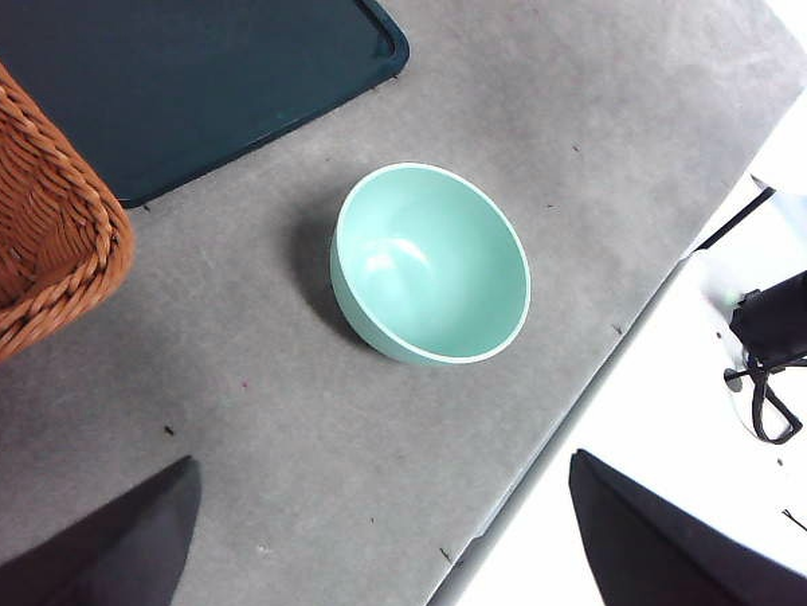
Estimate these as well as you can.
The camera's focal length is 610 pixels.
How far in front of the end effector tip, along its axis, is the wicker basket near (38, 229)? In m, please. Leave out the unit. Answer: 0.167
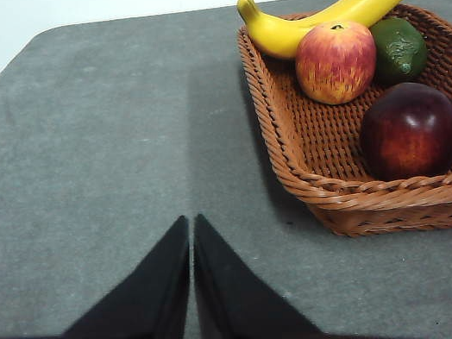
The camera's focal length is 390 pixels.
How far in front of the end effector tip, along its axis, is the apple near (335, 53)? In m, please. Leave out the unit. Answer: 0.228
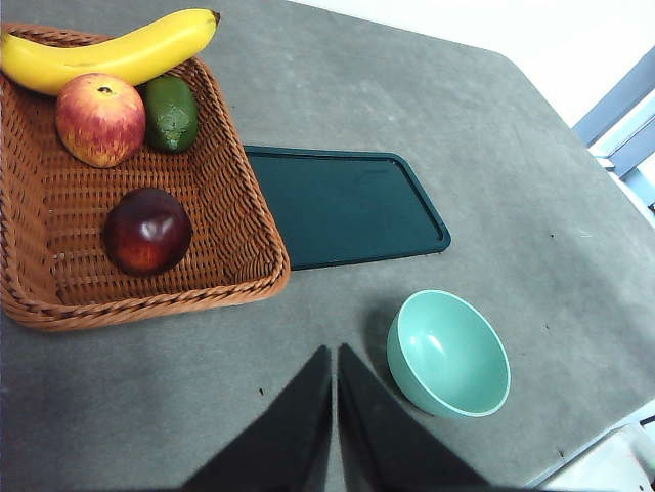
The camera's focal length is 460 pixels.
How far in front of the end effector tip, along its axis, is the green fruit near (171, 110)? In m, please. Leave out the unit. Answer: 0.334
